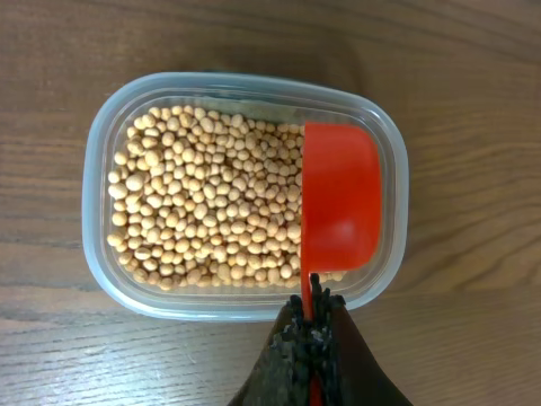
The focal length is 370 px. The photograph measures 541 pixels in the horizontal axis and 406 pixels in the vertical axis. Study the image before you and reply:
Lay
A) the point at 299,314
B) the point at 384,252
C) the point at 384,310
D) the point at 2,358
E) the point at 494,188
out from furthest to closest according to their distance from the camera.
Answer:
the point at 494,188 > the point at 384,310 > the point at 2,358 > the point at 384,252 > the point at 299,314

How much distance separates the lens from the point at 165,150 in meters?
0.186

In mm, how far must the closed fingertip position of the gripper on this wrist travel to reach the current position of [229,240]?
106

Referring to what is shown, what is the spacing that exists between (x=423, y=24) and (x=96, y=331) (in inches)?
12.72

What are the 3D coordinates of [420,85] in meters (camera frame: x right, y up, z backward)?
(0.120, 0.094, -0.280)

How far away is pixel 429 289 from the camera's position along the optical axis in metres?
0.282

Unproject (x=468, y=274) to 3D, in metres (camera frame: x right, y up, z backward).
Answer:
(0.164, -0.059, -0.289)

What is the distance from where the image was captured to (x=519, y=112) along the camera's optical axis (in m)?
0.300

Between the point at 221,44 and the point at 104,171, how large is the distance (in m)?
0.128

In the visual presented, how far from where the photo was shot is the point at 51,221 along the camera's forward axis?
0.231 m

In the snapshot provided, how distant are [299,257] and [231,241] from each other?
37mm

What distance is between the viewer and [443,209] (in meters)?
0.284

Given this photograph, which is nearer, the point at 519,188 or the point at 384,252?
the point at 384,252

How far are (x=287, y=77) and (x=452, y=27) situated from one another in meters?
0.150

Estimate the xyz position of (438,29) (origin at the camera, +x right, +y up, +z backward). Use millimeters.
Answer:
(137, 141, -284)

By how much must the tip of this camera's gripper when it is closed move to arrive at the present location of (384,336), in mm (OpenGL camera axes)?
(80, -68, -179)

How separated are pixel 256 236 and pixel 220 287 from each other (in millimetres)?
32

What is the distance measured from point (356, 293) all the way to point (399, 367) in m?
0.127

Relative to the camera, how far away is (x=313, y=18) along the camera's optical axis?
26.2 cm

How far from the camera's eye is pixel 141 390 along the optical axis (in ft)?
0.792

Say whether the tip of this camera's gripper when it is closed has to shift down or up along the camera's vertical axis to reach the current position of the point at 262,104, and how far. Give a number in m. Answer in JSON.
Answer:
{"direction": "up", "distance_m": 0.086}

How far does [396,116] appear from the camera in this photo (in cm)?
27.6

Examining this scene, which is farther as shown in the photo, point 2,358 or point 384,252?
point 2,358

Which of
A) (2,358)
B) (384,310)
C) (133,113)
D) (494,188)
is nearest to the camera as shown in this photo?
(133,113)

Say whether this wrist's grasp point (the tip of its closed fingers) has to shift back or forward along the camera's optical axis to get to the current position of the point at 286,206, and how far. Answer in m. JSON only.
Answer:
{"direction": "forward", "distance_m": 0.111}

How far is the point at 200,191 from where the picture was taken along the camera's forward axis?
19.5 cm

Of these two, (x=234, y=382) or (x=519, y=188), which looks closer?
(x=234, y=382)
